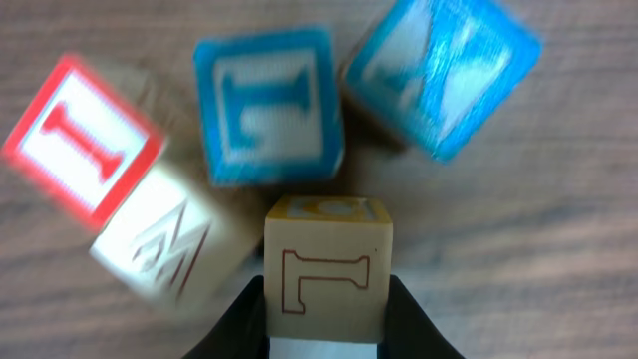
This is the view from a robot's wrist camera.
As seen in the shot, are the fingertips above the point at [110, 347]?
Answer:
Yes.
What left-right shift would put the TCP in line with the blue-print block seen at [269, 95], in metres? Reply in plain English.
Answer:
That's 0.010 m left.
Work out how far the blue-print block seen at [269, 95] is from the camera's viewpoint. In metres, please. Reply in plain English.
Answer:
The depth is 0.070 m.
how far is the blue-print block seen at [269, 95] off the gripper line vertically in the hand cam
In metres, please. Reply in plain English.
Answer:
You need 0.058 m up.
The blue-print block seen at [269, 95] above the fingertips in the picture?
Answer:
Yes.
